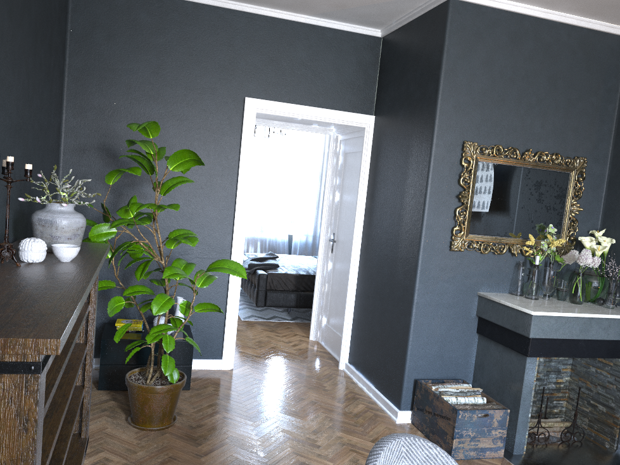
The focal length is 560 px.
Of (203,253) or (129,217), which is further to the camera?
(203,253)

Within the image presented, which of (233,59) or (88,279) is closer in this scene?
(88,279)

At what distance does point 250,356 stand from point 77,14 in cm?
316

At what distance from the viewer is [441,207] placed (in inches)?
155

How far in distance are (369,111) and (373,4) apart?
94cm

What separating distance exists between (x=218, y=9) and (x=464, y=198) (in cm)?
242

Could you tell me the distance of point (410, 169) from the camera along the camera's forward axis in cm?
416

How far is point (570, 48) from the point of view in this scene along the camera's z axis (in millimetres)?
4092

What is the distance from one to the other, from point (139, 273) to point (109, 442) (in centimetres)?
100

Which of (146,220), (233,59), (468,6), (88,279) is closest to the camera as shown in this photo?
(88,279)

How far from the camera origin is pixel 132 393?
345 centimetres

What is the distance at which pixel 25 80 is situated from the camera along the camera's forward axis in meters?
2.94

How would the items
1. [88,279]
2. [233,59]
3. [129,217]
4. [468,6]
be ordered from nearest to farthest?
[88,279], [129,217], [468,6], [233,59]

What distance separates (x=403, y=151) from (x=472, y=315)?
1.33 meters

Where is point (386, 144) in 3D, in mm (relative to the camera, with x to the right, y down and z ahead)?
(626, -716, 4610)

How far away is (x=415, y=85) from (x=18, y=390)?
11.5 ft

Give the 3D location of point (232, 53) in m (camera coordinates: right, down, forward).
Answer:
(-0.62, -1.44, 4.54)

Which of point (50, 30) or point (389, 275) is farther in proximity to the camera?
point (389, 275)

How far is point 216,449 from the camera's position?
3309 millimetres

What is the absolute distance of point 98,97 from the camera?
169 inches

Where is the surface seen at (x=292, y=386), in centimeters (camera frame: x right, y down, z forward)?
(-14, 124, 451)

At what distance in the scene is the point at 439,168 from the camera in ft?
12.8

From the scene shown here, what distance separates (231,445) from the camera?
11.1 feet
